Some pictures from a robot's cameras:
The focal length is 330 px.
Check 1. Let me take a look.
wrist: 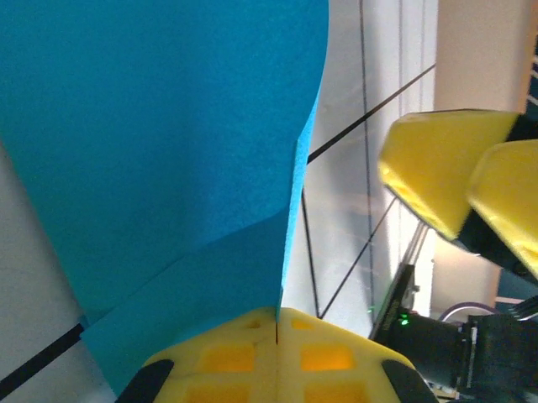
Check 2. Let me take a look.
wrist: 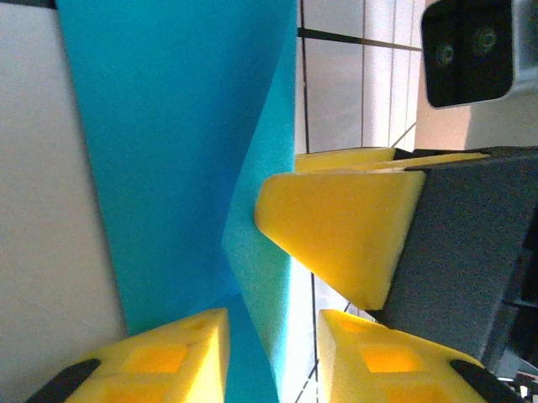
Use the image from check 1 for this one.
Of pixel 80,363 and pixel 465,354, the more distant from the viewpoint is pixel 465,354.
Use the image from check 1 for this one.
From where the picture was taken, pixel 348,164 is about 22 centimetres away.
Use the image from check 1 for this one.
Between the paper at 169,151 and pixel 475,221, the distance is 14 centimetres.
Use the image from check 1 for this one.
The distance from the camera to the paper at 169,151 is 9 centimetres.
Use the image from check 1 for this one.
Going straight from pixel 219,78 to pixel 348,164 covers 14 centimetres.
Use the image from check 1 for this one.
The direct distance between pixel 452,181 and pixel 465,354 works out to 24 centimetres.
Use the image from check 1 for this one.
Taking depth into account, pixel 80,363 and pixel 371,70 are 23 centimetres apart.
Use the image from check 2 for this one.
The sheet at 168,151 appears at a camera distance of 9 centimetres.
